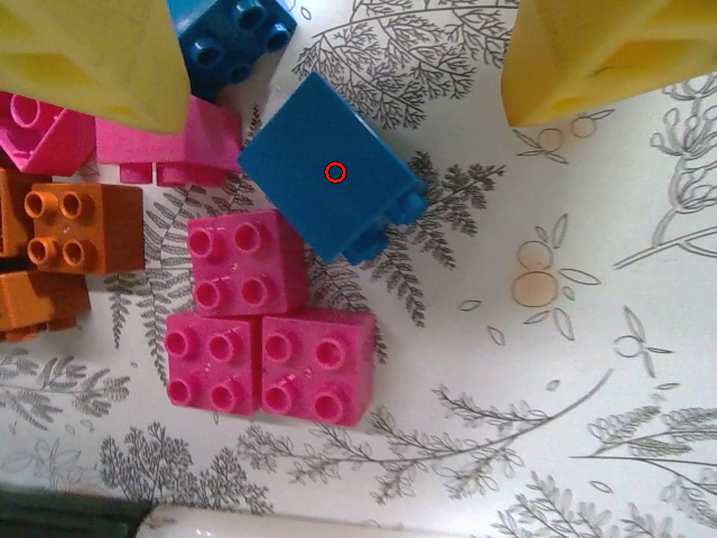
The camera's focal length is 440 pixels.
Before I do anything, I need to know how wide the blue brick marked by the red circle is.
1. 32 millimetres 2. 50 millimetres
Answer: 1
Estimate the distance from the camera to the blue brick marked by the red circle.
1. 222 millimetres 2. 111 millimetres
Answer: 2
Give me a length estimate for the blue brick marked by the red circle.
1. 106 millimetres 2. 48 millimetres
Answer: 2
